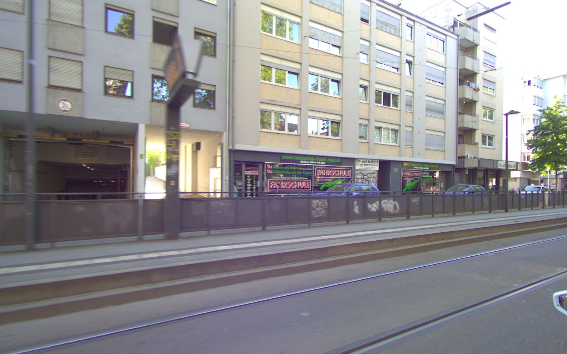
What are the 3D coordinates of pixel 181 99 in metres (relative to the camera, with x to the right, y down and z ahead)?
(-2.02, -1.48, 5.65)

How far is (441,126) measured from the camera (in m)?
26.6

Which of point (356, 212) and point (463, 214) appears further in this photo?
point (463, 214)

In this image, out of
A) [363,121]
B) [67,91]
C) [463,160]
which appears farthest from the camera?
[463,160]

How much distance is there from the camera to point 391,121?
2314 cm

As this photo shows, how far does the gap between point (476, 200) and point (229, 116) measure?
12701 millimetres

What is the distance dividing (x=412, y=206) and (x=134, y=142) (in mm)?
13981

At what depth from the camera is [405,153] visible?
24.0m

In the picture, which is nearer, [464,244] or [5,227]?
[5,227]

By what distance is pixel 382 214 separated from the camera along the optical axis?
9722mm

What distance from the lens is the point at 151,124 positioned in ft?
48.6

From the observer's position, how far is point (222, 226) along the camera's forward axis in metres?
6.93

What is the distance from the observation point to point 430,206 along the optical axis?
36.2 ft

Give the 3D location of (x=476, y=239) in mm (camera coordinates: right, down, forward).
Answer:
(4971, 1505, 7567)

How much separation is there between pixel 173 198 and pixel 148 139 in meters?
16.3

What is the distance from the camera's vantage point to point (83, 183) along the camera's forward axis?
5364cm

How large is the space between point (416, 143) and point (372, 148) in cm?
517

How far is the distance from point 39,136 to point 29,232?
1382cm

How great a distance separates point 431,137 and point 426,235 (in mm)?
21849

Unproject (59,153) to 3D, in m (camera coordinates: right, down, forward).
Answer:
(-17.02, -1.87, 21.86)

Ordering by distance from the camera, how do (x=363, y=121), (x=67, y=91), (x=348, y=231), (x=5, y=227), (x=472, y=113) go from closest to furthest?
(x=5, y=227), (x=348, y=231), (x=67, y=91), (x=363, y=121), (x=472, y=113)

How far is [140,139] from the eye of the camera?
14.1 m

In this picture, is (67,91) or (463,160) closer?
(67,91)
